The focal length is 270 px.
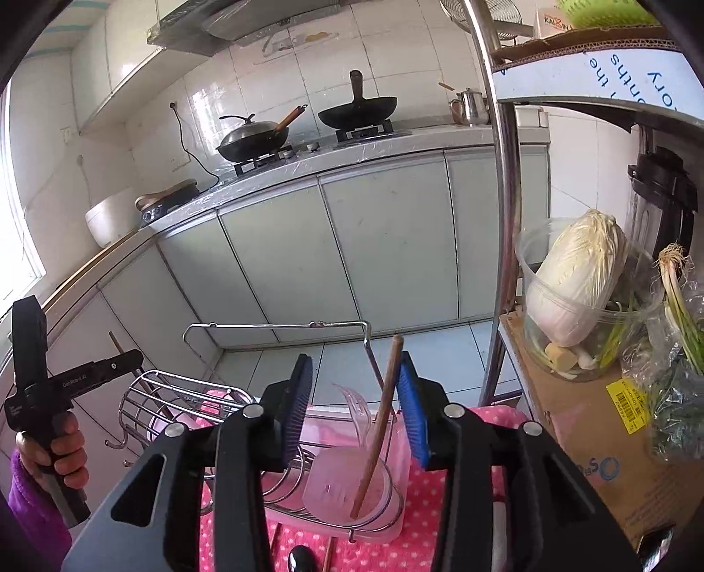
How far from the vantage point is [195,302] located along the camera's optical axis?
44.28 inches

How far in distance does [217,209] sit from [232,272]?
26.7 cm

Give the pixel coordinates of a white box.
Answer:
[551, 20]

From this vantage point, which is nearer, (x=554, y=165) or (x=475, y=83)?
(x=554, y=165)

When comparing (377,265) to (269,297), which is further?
(269,297)

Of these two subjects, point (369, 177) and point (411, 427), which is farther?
point (369, 177)

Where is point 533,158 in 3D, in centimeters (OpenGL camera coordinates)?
(59.1, 43.1, -66.4)

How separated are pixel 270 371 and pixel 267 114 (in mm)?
1274

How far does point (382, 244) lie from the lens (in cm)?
90.5

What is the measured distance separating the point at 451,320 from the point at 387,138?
2.467 ft

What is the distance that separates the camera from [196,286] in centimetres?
107.2

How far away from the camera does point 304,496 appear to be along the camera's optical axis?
5.80 inches

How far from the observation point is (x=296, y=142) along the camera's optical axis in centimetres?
121.9

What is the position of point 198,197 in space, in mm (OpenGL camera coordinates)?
(-607, 363, -894)

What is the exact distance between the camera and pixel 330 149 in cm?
78.0

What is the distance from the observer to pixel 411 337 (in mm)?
1143

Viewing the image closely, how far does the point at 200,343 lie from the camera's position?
46.38 inches

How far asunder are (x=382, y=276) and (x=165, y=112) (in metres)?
1.61
